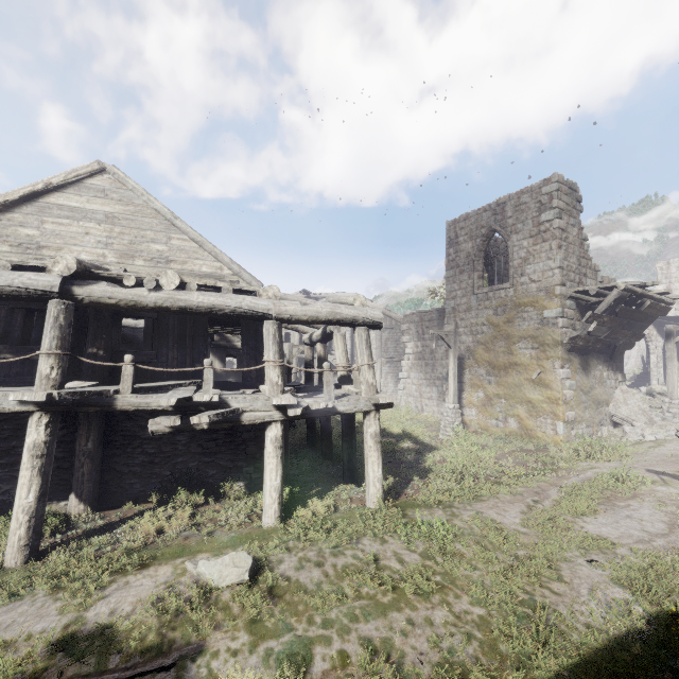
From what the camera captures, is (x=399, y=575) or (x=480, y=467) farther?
(x=480, y=467)

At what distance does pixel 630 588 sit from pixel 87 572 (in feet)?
26.8

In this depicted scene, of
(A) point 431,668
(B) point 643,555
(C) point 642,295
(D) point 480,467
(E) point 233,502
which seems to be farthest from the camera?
(C) point 642,295

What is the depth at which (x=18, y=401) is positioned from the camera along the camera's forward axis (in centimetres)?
599

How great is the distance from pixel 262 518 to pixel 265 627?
326 cm

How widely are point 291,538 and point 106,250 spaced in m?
8.68

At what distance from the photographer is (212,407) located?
718 centimetres

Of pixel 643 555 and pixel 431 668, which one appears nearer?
pixel 431 668

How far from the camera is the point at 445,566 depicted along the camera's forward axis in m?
5.59

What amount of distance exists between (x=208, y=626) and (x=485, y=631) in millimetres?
3467

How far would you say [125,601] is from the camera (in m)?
4.67

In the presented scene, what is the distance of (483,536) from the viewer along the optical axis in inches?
259

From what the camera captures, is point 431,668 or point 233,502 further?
point 233,502

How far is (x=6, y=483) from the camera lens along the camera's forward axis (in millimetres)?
7527

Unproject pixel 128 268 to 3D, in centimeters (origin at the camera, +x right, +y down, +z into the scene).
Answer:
(-581, -194, 936)

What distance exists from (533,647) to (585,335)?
13.0 metres

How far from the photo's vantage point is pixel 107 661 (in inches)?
148

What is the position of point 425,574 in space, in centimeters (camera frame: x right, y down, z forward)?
(132, 358, 517)

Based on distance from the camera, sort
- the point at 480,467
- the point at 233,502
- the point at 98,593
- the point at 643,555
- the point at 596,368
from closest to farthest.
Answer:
the point at 98,593 → the point at 643,555 → the point at 233,502 → the point at 480,467 → the point at 596,368

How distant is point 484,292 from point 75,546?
680 inches

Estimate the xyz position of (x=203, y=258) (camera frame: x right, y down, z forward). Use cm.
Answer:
(-401, -239, 999)

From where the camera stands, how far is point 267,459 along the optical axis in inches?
296

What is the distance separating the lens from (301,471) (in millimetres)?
11234
